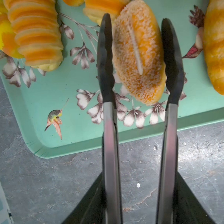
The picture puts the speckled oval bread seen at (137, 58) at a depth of 4.4 in.
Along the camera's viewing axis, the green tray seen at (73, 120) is 9.6 in out.
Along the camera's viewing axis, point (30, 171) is 12.6 in out.
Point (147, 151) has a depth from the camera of 7.9 in.
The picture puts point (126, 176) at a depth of 8.9 in.
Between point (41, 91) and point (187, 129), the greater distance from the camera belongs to point (41, 91).
